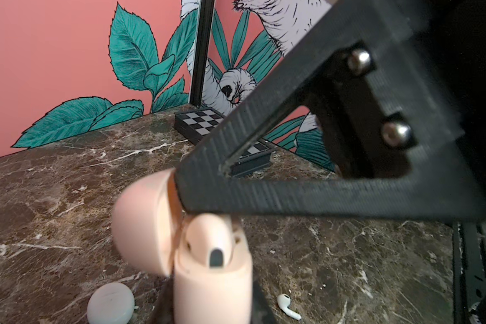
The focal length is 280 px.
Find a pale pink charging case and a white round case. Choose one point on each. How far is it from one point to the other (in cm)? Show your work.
Pale pink charging case: pixel (213, 302), depth ≈ 6.5 cm
White round case: pixel (111, 308), depth ≈ 30.4 cm
Offset in the image plane ≈ 17.7 cm
Depth offset = 30.4 − 6.5 = 23.9 cm
Straight-line distance = √(offset in the image plane² + depth offset²) = √(17.7² + 23.9²) = 29.7 cm
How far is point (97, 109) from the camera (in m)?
0.71
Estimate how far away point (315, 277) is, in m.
0.40
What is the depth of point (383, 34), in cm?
7.5
